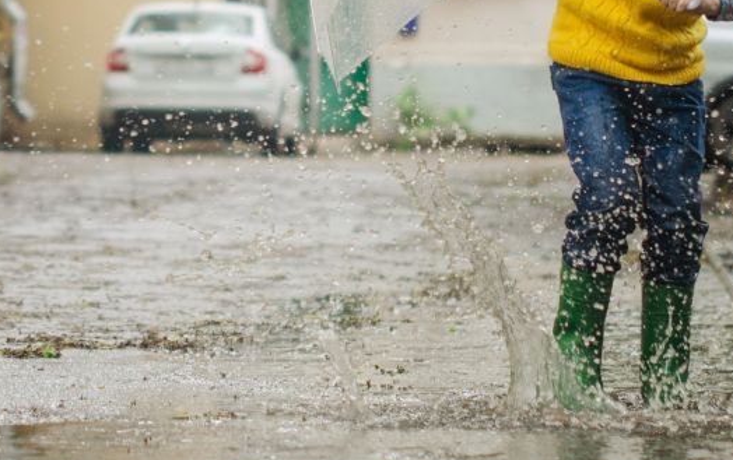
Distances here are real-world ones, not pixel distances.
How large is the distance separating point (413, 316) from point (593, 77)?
2.78 m

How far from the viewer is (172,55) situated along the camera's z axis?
2578 cm

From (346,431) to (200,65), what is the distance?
20347mm

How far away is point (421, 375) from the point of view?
268 inches

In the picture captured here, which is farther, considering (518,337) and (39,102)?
(39,102)

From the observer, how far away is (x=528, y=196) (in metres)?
17.6

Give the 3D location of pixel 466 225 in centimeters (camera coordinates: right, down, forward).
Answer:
(27, -1, 705)

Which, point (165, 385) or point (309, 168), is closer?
point (165, 385)

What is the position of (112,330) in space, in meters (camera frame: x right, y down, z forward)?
(-0.81, 0.32, 8.21)

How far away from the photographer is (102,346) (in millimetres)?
7704

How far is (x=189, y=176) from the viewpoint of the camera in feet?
64.1

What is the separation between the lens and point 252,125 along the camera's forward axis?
85.5ft

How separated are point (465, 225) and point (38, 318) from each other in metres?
2.11

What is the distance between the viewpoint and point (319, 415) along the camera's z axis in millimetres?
5896

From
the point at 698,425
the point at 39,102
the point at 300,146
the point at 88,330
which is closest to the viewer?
the point at 698,425

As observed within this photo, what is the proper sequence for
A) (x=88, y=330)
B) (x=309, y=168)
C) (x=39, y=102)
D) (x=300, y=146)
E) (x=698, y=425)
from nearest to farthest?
(x=698, y=425)
(x=88, y=330)
(x=309, y=168)
(x=300, y=146)
(x=39, y=102)

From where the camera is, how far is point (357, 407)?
19.8ft

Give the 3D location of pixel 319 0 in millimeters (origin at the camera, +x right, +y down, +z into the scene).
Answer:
(-109, -536, 5967)

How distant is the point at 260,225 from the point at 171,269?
3.19 meters

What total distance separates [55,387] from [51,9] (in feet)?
89.8

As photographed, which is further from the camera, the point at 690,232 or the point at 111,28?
the point at 111,28

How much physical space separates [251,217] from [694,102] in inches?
347
